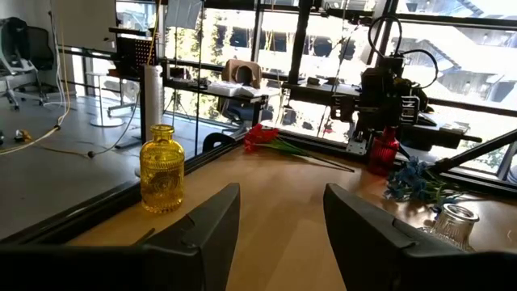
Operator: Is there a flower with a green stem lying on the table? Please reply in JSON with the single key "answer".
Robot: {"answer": "yes"}
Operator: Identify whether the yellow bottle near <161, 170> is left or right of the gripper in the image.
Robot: left
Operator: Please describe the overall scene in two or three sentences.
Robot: A brown tabletop holds glass containers and artificial-looking flowers, with two dark gripper fingers visible in the foreground. Behind the table is a bright room with large windows, office chairs, desks and various pieces of equipment.
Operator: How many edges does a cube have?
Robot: A cube has twelve edges.
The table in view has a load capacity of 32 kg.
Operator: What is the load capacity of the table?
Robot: The load capacity of the table is 32 kg.
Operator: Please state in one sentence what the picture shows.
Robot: The picture shows a gripper's view of a brown table bearing coloured glass containers and flowers, in a room with large windows.
